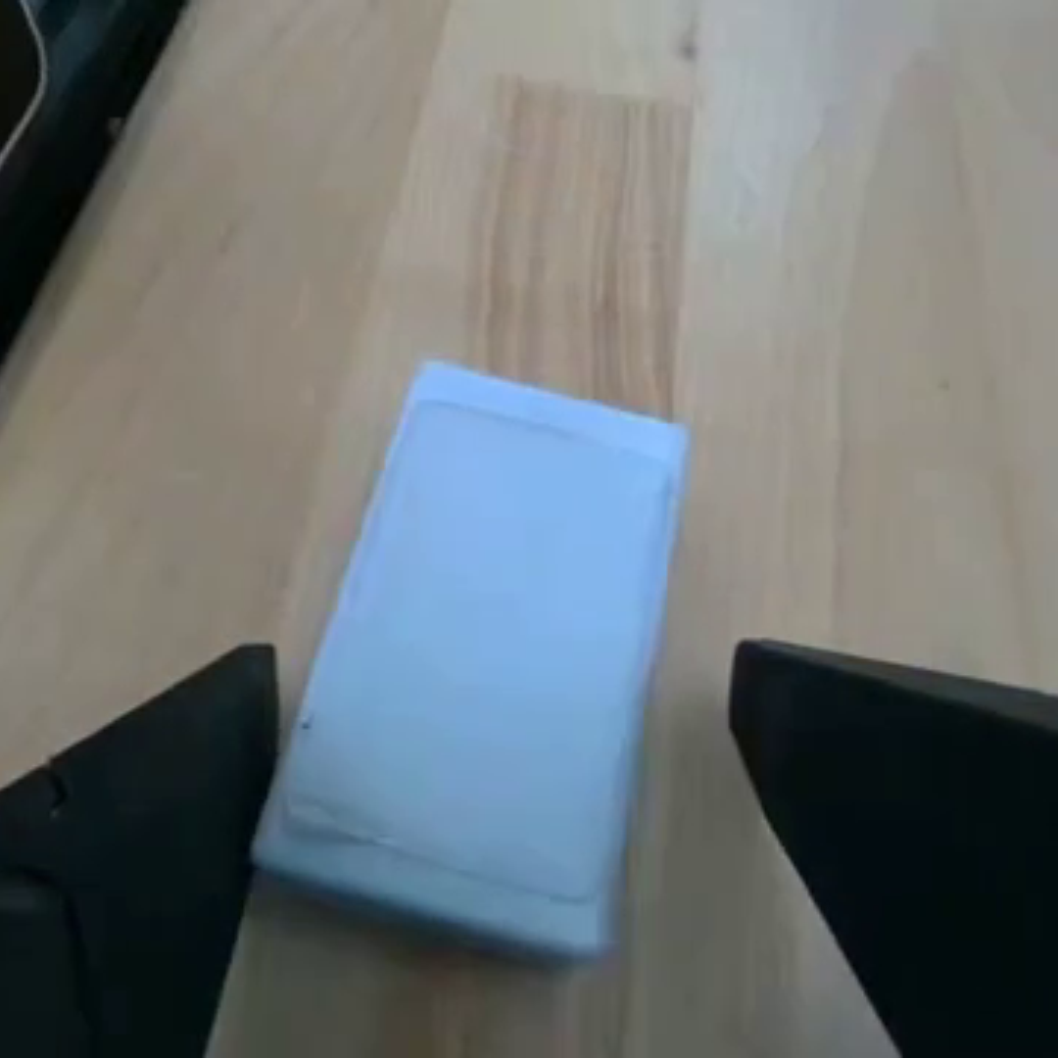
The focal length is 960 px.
For a 2 centimetres opening, is the white block narrow enough? no
How long does the white block measure from end to end? Measure in cm. No need to be exact. Write numbers in words. six centimetres
